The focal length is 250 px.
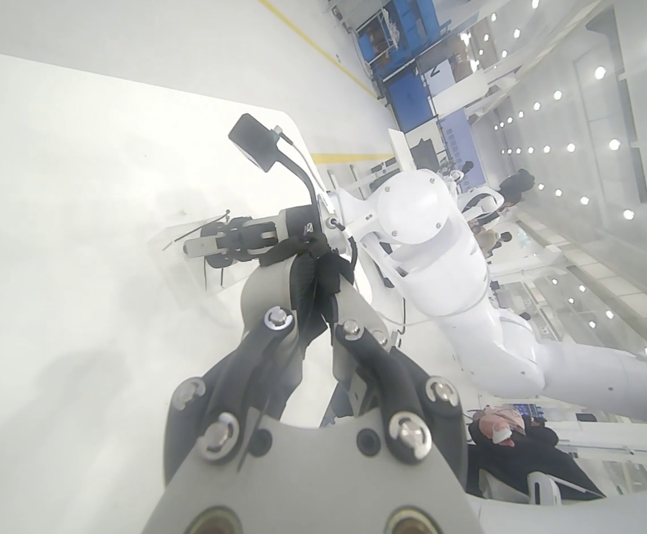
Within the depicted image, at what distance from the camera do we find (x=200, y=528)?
1.87 inches

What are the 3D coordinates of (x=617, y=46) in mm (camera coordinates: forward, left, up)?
(3851, -4517, 3395)

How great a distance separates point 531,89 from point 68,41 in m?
7.171

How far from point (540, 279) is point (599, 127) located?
9.606ft

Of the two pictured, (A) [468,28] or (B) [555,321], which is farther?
(B) [555,321]

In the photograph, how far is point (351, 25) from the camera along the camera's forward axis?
165.45 inches

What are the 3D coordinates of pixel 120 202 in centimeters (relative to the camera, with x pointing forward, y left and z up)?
(28.1, 23.1, 7.3)

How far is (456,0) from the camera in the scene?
3998 mm

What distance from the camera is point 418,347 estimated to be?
3.180 meters

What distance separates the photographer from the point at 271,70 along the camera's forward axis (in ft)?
6.706

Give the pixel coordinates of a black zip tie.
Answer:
(318,260)

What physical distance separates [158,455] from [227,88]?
1884 mm

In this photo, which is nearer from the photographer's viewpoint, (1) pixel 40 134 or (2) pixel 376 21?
(1) pixel 40 134

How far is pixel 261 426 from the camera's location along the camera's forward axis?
0.210ft

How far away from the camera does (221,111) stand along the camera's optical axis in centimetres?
45.9

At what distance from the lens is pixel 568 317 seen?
496.0 cm

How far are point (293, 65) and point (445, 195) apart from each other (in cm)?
291.4

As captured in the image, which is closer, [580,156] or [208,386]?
[208,386]
